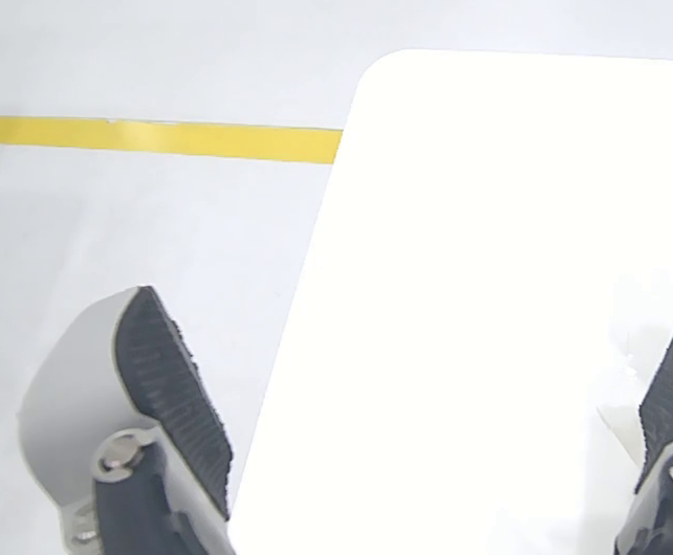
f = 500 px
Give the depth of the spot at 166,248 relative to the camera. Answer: 1.309 m
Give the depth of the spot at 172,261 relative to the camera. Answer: 1.290 m
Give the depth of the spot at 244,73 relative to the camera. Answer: 1.450 m
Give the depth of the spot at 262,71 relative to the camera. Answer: 1.433 m
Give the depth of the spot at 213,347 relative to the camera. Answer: 1.174 m
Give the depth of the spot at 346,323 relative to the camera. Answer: 0.430 m
